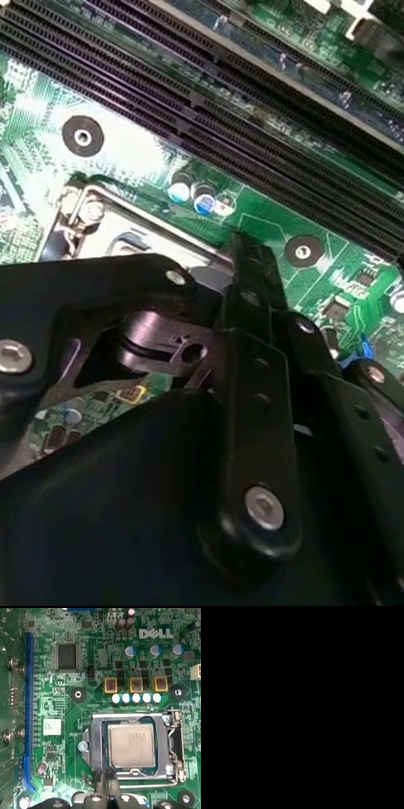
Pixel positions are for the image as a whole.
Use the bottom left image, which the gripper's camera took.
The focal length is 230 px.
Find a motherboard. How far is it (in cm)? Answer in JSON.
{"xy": [71, 615], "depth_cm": 18.1}
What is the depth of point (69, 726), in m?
0.169
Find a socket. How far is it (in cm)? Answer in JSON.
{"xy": [169, 747], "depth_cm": 16.4}
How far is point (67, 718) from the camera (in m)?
0.170
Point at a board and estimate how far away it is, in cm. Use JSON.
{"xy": [65, 765], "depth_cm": 16.5}
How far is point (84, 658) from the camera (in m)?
0.177
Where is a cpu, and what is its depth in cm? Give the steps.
Position in the image: (132, 745)
Endpoints: (131, 725), (132, 768)
Apparent span = sqrt((132 - 131)^2 + (768 - 725)^2) = 43 px
Real span: about 3.0 cm
Depth = focal length * real span / apparent span = 230 * 3.0 / 43 = 16.0 cm
